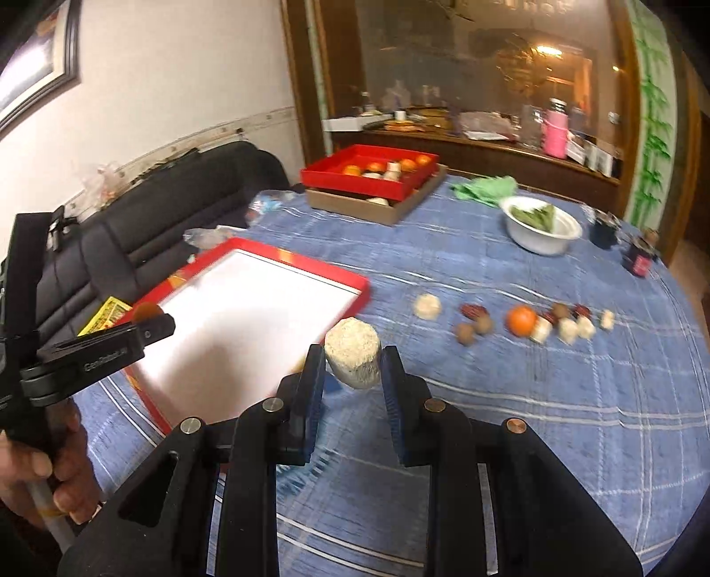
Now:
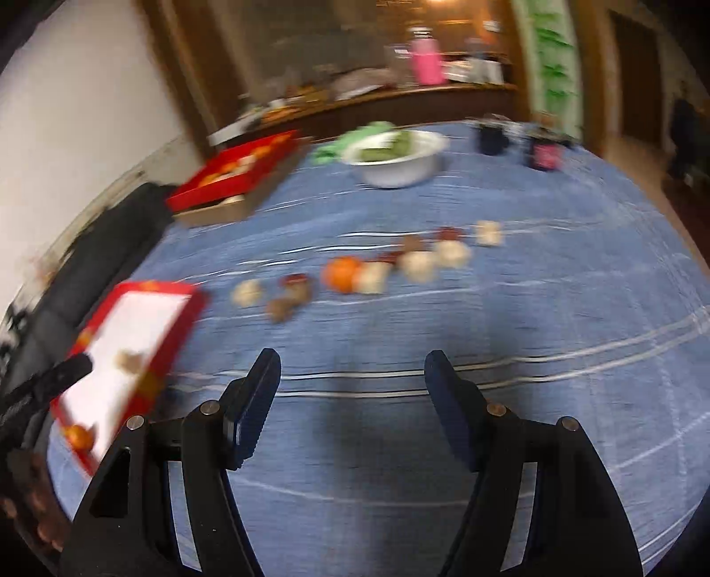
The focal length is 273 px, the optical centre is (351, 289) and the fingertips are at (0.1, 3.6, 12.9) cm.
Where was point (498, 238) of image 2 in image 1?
[611, 324]
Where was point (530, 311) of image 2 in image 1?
[623, 382]
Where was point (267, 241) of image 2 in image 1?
[425, 258]
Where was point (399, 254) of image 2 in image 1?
[555, 317]
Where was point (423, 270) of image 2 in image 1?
[570, 334]
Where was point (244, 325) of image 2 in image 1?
[423, 335]
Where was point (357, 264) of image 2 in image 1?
[536, 317]
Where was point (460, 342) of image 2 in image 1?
[588, 392]
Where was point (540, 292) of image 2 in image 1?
[629, 370]
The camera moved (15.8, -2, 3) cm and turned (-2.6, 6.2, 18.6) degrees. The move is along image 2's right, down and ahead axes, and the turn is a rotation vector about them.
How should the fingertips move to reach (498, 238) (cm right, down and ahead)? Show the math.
In image 1: (611, 324)
Lens distortion: too large to triangulate
Estimated depth ≈ 23.4 cm
Right of the camera ≈ 14.3 cm
Down from the camera ≈ -5.0 cm
From the fingertips = (right, down, depth) − fingertips = (14.3, -5.0, 23.4) − (0.1, 3.6, 12.9) = (14.2, -8.6, 10.5) cm
Would closing now pinch that exact spot? no
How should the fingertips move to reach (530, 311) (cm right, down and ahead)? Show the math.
In image 1: (623, 382)
Lens distortion: too large to triangulate
Estimated depth ≈ 17.3 cm
Right of the camera ≈ 13.5 cm
Down from the camera ≈ 1.7 cm
From the fingertips = (right, down, depth) − fingertips = (13.5, 1.7, 17.3) − (0.1, 3.6, 12.9) = (13.4, -1.9, 4.4) cm
Would closing now pinch that exact spot? no
